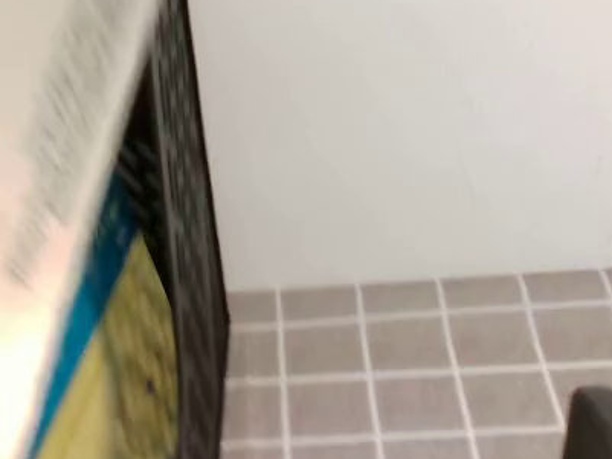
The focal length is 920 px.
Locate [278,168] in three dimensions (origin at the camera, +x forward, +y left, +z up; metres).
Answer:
(0.514, 0.015, 0.034)

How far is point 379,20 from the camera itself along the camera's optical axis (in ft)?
1.473

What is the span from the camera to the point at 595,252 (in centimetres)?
57.4

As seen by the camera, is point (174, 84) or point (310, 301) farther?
point (310, 301)

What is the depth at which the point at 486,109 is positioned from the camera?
492mm

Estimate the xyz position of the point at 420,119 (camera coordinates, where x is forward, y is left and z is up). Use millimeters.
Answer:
(495, -61, 59)

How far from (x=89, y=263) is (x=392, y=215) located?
0.204 metres

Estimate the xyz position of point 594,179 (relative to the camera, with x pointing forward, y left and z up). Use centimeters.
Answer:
(53.1, -16.2, 2.9)

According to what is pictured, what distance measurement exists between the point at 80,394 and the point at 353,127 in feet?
0.664

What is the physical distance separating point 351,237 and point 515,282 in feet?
0.353

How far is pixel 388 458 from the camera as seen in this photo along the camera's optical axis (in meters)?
0.494

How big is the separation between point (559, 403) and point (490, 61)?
191 millimetres

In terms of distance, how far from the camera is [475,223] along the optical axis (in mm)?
552

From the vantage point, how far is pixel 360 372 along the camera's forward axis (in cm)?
53.3

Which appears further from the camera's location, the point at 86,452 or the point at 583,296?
the point at 583,296

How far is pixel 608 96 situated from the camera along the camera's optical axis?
490 mm

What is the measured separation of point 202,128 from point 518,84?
0.164 metres

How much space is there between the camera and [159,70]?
342mm

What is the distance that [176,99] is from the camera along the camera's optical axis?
1.250 ft

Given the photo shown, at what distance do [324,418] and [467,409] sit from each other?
0.078m
